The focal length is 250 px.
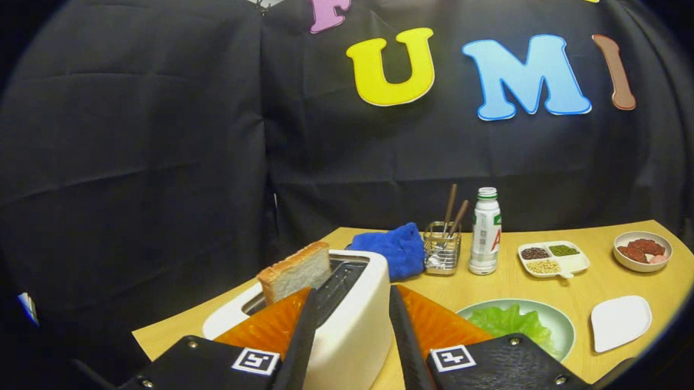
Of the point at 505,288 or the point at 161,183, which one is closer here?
the point at 505,288

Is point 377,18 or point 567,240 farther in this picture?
point 377,18

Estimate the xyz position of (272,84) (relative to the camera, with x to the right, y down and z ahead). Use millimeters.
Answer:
(-325, -544, 954)

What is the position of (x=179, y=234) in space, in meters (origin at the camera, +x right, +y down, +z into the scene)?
(-0.572, 0.158, 0.712)

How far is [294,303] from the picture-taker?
0.126 meters

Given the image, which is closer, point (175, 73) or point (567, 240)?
point (567, 240)

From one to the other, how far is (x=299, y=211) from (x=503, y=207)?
0.754 meters

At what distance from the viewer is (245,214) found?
3.134 feet

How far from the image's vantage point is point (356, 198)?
86.6 centimetres

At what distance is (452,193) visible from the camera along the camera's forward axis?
53.4 centimetres

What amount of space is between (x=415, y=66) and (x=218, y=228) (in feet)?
3.069

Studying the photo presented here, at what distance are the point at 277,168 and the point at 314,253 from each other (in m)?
0.851

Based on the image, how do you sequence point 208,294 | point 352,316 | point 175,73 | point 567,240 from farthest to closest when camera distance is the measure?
1. point 208,294
2. point 175,73
3. point 567,240
4. point 352,316

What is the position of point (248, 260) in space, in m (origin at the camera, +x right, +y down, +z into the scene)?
(-0.411, 0.316, 0.961)

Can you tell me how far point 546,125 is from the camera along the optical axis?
0.498m

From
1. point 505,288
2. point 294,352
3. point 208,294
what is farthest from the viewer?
point 208,294

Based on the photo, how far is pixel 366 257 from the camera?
27.9 centimetres

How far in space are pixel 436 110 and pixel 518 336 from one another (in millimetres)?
725

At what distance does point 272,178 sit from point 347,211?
0.388 m

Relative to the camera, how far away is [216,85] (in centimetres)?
79.2

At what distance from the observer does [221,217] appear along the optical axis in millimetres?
861

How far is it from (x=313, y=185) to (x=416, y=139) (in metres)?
0.436

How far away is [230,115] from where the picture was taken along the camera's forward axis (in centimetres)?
86.9
